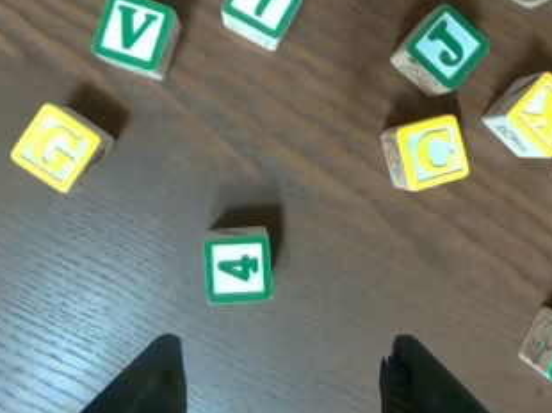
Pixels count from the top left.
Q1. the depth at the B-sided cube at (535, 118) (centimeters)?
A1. 27.1

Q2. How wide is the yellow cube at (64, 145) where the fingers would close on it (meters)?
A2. 0.032

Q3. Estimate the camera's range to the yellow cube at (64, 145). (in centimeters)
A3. 25.8

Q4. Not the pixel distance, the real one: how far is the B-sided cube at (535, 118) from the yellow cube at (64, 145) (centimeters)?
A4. 21.7

